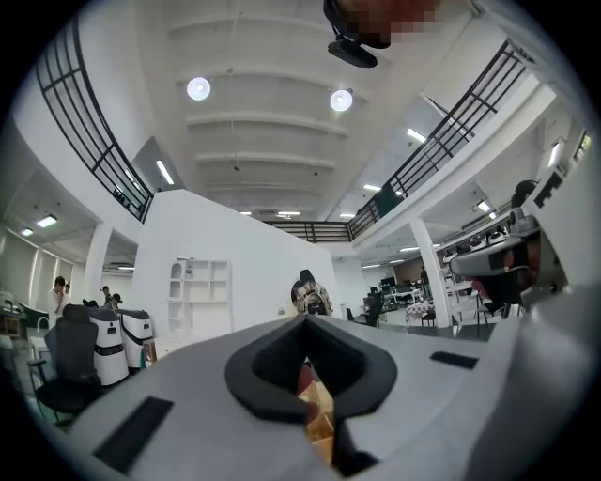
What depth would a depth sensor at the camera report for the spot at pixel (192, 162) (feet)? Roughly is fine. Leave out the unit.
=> 13
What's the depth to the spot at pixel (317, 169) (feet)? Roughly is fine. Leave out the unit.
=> 18
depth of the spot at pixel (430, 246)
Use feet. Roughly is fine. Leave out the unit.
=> 7
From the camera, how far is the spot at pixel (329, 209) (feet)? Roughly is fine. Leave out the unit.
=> 21
